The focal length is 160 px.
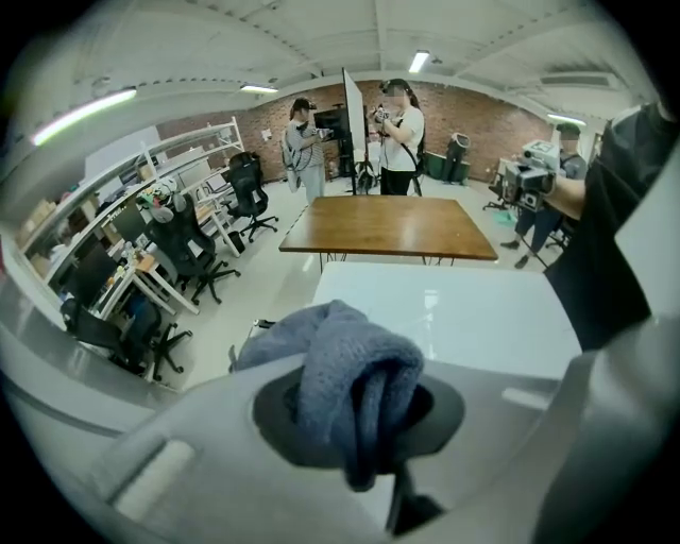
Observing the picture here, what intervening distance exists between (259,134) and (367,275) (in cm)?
554.6

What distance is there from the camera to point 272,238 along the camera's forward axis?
82.67 inches

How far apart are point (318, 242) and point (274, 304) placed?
936mm

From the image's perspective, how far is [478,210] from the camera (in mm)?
2197

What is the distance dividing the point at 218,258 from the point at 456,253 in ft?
8.68

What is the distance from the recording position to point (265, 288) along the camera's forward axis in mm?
1496

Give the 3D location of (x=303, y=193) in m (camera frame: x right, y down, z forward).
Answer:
(-0.929, -1.696, 3.212)

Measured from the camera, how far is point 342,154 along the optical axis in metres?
3.51

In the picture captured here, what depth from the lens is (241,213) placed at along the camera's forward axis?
1.78 metres

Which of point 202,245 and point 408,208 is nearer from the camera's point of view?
point 408,208

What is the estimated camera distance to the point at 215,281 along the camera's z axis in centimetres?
163.3

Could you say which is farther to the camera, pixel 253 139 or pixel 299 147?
pixel 253 139

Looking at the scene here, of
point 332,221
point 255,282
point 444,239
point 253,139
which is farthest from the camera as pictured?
point 253,139

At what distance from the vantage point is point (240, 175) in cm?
152.0

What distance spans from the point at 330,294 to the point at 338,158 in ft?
14.20

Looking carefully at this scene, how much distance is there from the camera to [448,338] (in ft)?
1.13

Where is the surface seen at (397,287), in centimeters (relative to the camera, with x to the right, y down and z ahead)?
(15.7, 4.8, 46.8)
